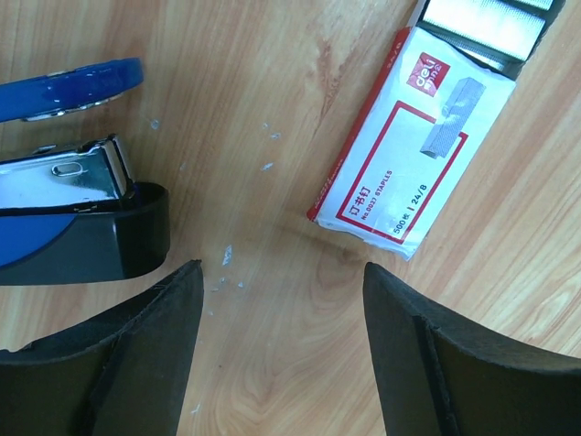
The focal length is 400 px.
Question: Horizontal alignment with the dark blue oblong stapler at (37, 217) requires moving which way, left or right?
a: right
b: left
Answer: b

